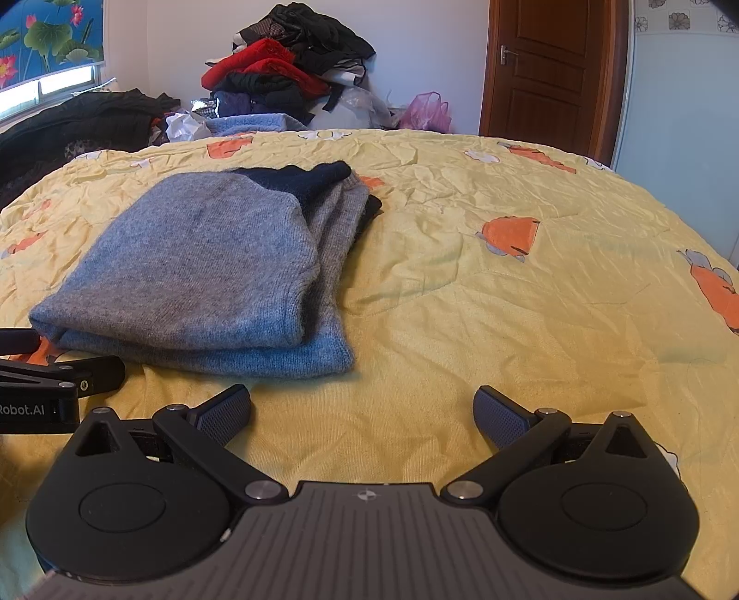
Point [469, 224] lies at roughly 285mm from the camera.
As for point [318, 39] and point [494, 589], the farther away is point [318, 39].
A string stretched from point [613, 268] to point [153, 243] would measure 366mm.
Between point [392, 330] and point [613, 268], the more distant from the lens is point [613, 268].
Along the optical axis, point [309, 114] is offset behind point [153, 243] by 1433mm.
The 3D distance between point [318, 39] and point [392, 330] comes to 2108mm.
